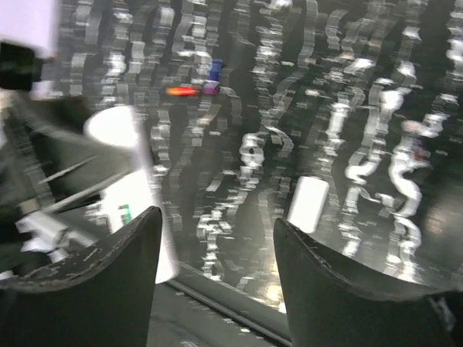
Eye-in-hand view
I need to know whether the red-orange battery near 180,90 is less than 50cm from the hand's fingertips. Yes or no?
Answer:
yes
